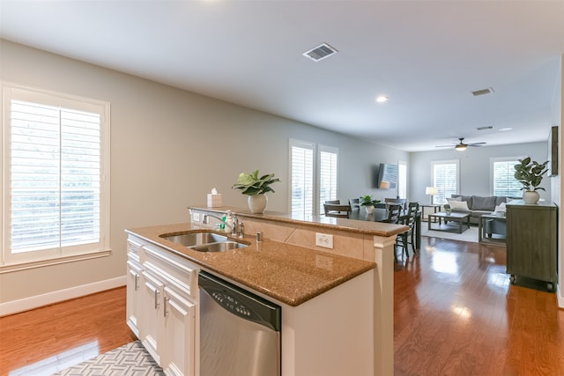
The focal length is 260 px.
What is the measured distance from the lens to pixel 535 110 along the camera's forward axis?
4578mm

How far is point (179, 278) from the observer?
5.24 feet

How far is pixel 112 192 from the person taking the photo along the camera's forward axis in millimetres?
3193

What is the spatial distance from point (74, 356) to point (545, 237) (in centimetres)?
513

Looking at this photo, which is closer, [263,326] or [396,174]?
[263,326]

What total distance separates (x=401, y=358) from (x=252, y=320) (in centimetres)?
157

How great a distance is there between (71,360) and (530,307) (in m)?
4.35

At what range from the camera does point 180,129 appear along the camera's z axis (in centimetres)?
378

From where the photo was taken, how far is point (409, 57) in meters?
2.74

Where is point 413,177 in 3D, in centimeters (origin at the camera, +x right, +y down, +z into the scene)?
(531, -43, 1055)

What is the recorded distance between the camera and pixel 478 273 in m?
3.89

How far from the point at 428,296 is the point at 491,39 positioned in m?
2.73

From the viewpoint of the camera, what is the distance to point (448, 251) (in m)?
5.14

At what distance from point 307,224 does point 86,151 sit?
282 cm

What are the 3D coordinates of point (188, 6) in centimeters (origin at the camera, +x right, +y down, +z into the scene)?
(-72, -139, 201)

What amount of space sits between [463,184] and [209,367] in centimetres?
1049

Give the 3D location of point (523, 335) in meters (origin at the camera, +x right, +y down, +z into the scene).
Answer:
(2.12, 1.30, 2.31)

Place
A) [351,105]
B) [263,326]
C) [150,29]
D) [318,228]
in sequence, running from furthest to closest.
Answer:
[351,105]
[150,29]
[318,228]
[263,326]

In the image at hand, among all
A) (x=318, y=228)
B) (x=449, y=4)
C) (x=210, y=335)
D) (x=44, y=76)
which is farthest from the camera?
(x=44, y=76)

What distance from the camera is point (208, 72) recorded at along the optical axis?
126 inches

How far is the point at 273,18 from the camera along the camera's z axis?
214cm

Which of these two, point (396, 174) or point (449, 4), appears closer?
point (449, 4)

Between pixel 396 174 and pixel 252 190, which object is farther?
pixel 396 174
